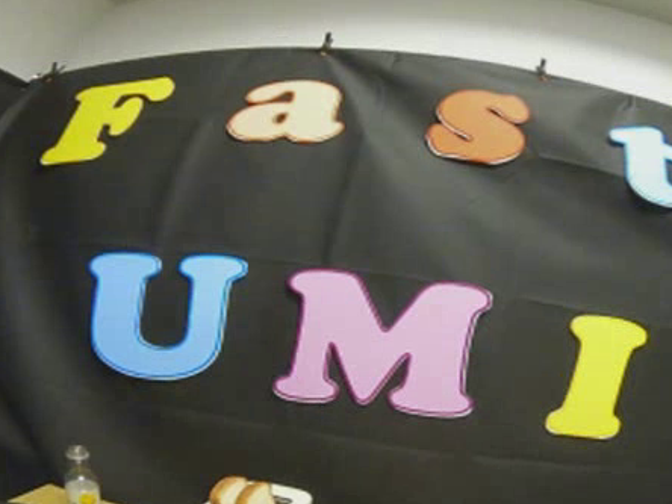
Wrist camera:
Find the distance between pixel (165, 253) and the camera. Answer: 93.3 cm.
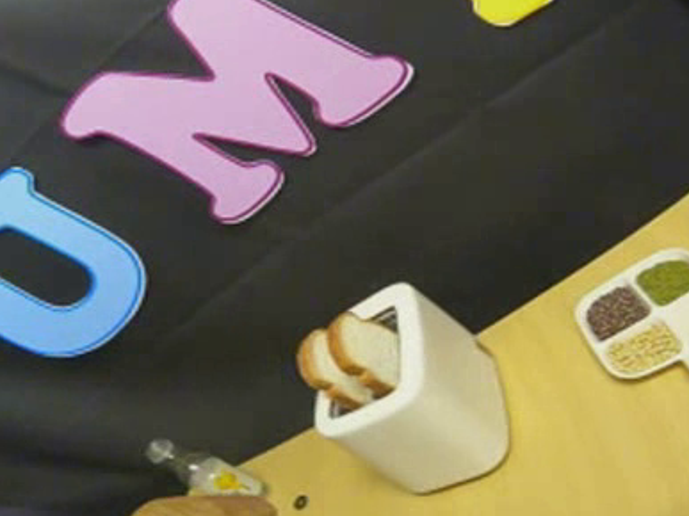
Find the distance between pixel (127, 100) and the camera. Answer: 66.4 cm.
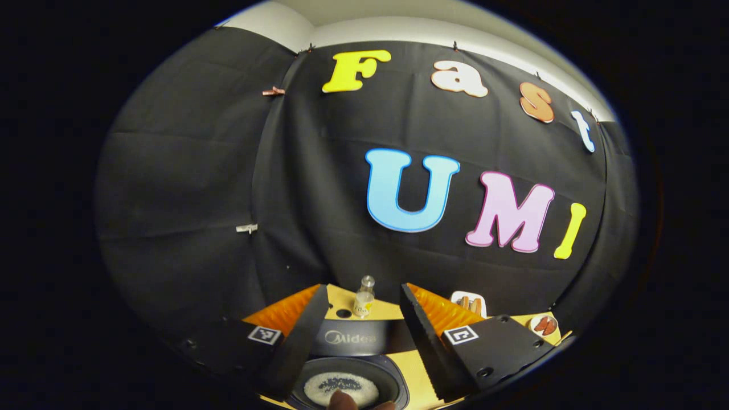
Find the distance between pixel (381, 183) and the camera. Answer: 63.9 cm.
